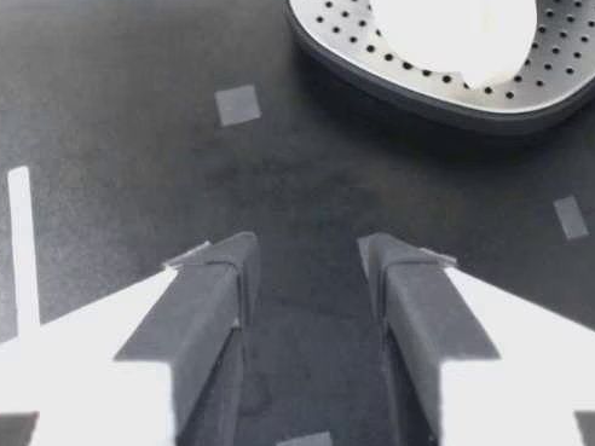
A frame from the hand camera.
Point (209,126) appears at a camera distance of 14.5 inches.
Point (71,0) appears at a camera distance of 15.8 inches.
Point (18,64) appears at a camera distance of 15.4 inches.
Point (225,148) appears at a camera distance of 14.3 inches.
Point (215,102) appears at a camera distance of 14.7 inches.
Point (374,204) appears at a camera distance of 13.7 inches.
